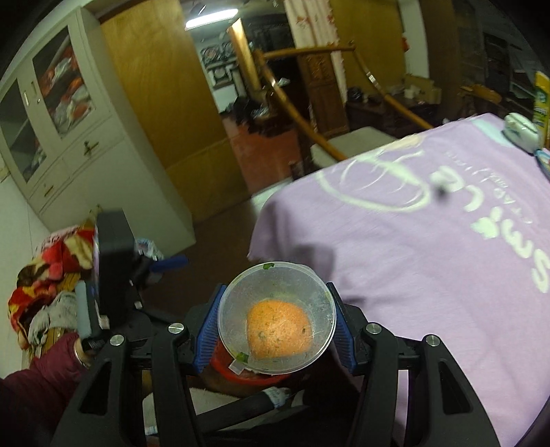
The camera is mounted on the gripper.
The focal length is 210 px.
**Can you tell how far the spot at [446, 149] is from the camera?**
About 0.262 meters.

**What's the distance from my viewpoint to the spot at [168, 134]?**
About 1.175 meters.

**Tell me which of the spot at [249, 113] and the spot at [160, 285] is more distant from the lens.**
The spot at [249, 113].

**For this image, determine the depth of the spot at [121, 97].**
About 0.762 meters.

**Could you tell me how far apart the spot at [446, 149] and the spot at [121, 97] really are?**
About 1.429 meters.

